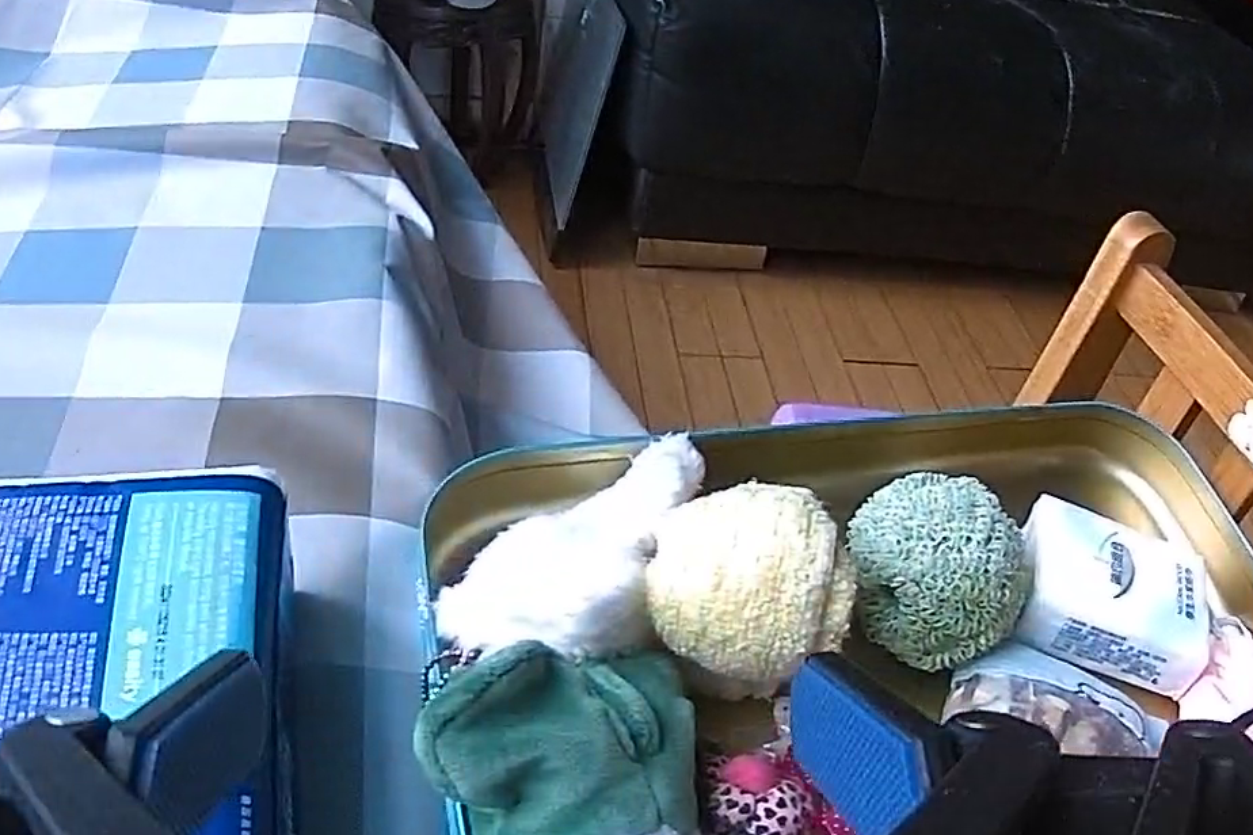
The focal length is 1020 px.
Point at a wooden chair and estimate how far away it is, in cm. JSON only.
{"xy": [1242, 449], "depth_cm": 32.1}
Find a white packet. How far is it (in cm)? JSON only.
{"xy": [1120, 598], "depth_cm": 29.0}
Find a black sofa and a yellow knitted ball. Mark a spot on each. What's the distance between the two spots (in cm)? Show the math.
Black sofa: pixel (944, 69), depth ≈ 95.8 cm
Yellow knitted ball: pixel (754, 584), depth ≈ 23.9 cm
Offset across the image ≈ 55.1 cm
Depth offset = 95.8 - 23.9 = 71.9 cm
Total distance = √(offset across the image² + depth offset²) = √(55.1² + 71.9²) = 90.6 cm
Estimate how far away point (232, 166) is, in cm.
50.6
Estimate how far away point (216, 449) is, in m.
0.359
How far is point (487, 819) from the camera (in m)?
0.218
